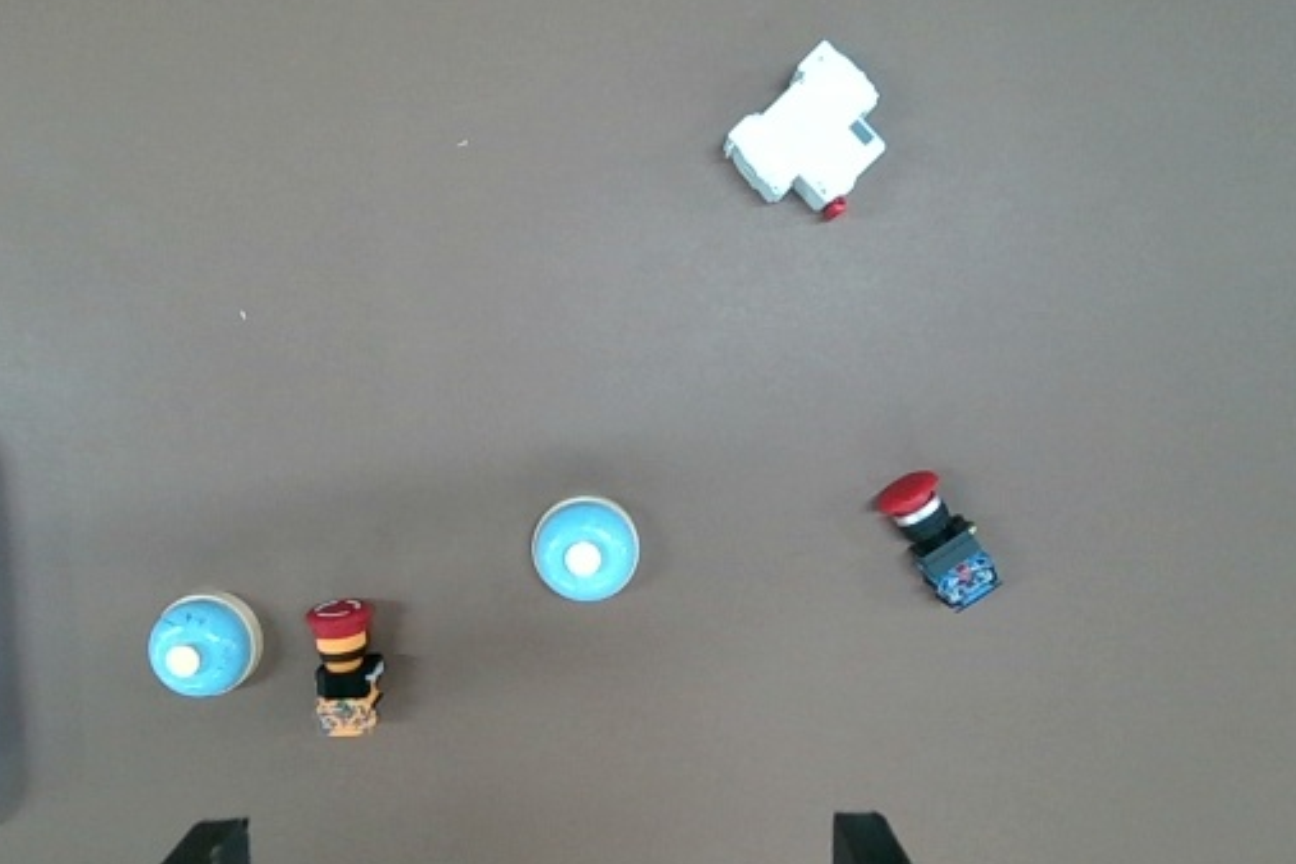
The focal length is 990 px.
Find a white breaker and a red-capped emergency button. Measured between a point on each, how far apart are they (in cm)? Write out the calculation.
White breaker: at (811, 131), depth ≈ 54.0 cm
Red-capped emergency button: at (936, 545), depth ≈ 57.6 cm
Gap across the image ≈ 24.3 cm
Depth gap = 57.6 - 54.0 = 3.6 cm
Straight-line distance = √(gap across the image² + depth gap²) = √(24.3² + 3.6²) = 24.6 cm
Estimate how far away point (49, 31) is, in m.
0.580
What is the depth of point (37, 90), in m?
0.584
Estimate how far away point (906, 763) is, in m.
0.612
